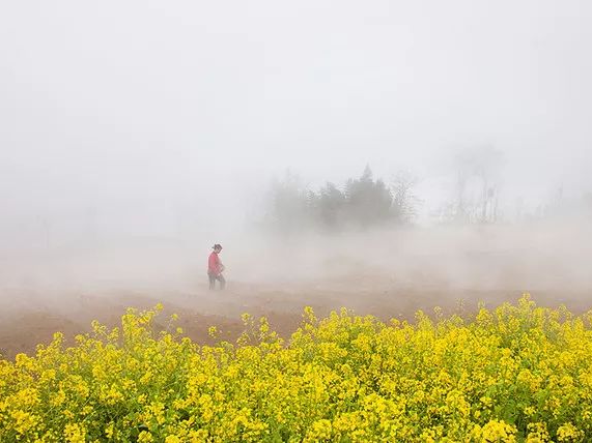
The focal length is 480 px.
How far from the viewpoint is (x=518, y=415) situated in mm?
5146

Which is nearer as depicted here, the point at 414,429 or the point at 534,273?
the point at 414,429

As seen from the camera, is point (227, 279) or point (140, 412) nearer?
point (140, 412)

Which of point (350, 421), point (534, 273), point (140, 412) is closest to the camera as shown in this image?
point (350, 421)

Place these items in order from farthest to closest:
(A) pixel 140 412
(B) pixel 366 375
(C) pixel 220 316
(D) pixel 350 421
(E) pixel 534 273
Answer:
(E) pixel 534 273, (C) pixel 220 316, (B) pixel 366 375, (A) pixel 140 412, (D) pixel 350 421

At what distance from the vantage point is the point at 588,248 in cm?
3729

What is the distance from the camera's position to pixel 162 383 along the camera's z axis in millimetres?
5572

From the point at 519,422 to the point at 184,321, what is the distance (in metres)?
10.8

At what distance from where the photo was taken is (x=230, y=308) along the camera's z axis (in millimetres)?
17311

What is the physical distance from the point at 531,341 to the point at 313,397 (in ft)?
13.7

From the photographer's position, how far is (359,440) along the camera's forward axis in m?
3.84

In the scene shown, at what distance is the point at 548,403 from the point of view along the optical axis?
5008 mm

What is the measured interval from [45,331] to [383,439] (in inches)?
467

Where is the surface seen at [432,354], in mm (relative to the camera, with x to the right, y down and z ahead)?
(1801, 1755, 6240)

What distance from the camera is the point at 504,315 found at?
32.7ft

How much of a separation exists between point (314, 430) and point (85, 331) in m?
11.2

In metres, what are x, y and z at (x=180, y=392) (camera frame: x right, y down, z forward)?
(-1.30, 1.95, 5.44)

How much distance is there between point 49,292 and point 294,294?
36.4ft

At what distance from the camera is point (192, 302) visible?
1823cm

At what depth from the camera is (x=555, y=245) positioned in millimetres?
40527

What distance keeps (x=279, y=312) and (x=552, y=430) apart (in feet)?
40.9

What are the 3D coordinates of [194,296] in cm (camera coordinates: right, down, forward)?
(-415, 309, 1961)

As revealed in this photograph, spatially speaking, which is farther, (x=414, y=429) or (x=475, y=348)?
(x=475, y=348)
